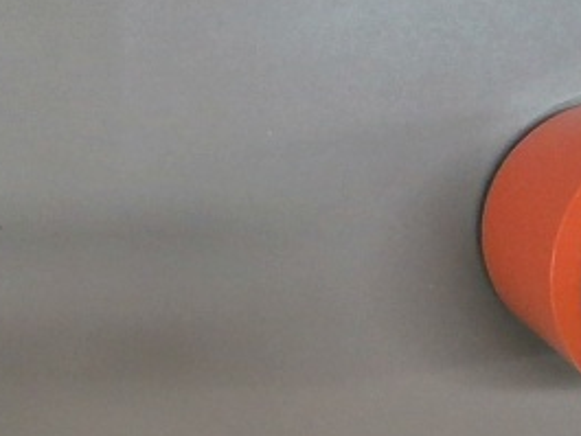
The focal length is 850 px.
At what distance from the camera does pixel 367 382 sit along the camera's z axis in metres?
0.662

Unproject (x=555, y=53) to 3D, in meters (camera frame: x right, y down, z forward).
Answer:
(0.188, -0.117, 0.625)

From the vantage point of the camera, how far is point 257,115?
63.0cm

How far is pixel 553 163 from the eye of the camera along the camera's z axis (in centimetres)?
53.1

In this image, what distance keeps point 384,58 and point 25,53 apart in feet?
0.870

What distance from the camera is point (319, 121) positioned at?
631 mm

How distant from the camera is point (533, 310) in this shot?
53.6 cm

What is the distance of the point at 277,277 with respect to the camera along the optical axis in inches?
25.55

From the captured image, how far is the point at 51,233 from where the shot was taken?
64.2cm

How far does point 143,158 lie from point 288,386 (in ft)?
0.686

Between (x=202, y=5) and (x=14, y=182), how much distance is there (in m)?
0.196

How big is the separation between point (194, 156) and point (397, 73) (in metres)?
0.161

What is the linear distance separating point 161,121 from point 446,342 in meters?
0.274

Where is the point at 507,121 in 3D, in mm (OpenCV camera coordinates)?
(156, -70, 632)

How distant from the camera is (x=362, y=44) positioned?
623mm

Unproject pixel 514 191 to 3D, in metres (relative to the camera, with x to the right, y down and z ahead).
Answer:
(0.146, -0.017, 0.575)

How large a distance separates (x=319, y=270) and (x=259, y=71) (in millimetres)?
156

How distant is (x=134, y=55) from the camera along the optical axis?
0.622 meters
